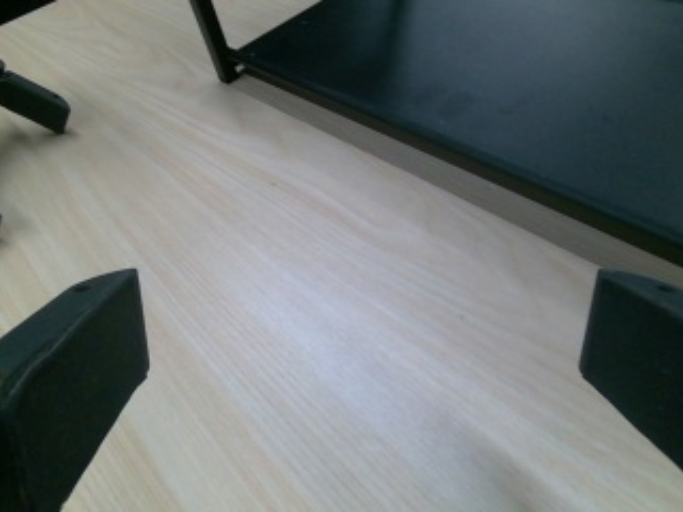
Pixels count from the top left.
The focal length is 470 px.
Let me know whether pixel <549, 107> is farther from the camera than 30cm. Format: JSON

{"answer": false}

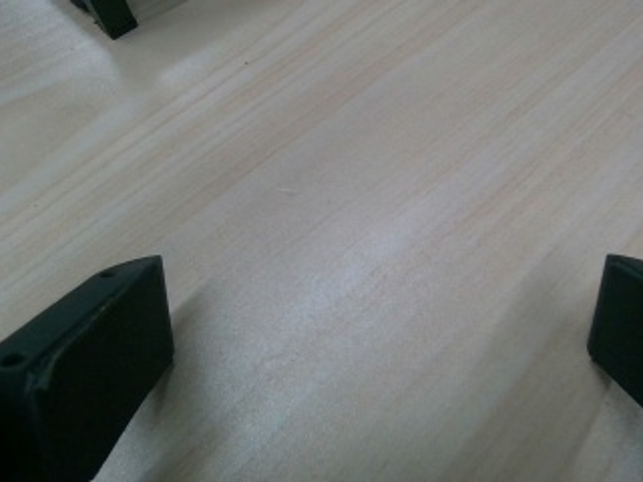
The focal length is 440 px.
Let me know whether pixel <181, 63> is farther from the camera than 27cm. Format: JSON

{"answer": false}

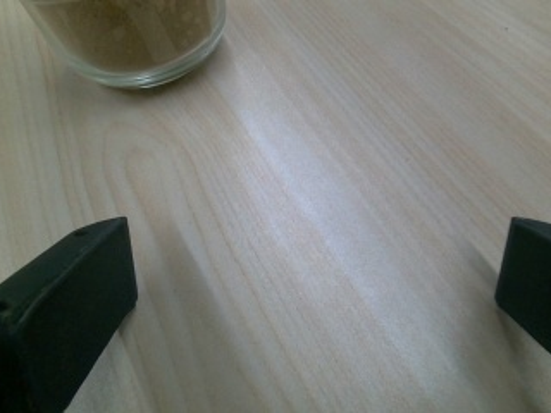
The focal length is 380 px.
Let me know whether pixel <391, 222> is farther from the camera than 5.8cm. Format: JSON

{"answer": true}

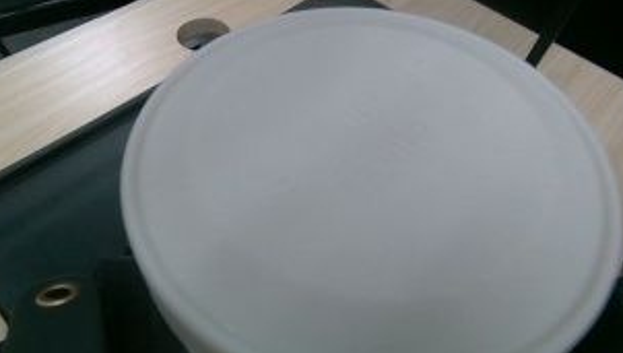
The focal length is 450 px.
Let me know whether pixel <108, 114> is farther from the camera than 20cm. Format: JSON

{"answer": true}

